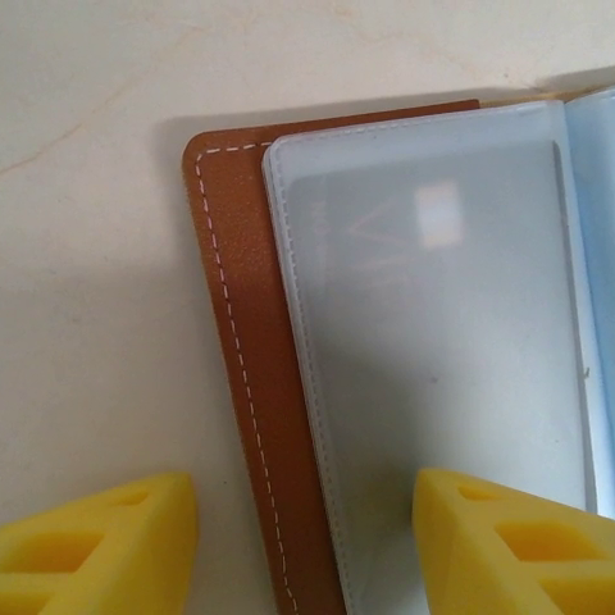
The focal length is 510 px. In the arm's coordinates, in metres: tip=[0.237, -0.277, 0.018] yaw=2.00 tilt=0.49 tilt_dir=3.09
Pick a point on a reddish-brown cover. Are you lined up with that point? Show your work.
Reddish-brown cover: pixel (236, 320)
Spot straight below the gripper: (302, 494)
Gap right in the picture ≈ -0.013 m
Gap up in the picture ≈ 0.032 m
Picture right, in the arm's axes = (cos(yaw), sin(yaw)) = (cos(2.00), sin(2.00)) = (-0.416, 0.909)
Picture up, in the arm's axes = (-sin(yaw), cos(yaw)) = (-0.909, -0.416)
Move = gap right × picture right + gap up × picture up = -0.013 × (-0.416, 0.909) + 0.032 × (-0.909, -0.416) = (-0.024, -0.025) m
New position = tip + move = (0.237, -0.277) + (-0.024, -0.025) = (0.213, -0.302) m
Length of the move = √((-0.024)² + (-0.025)²) = 0.035 m
Lined up (within 0.02 m)? 0.035 ≥ 0.02, so no
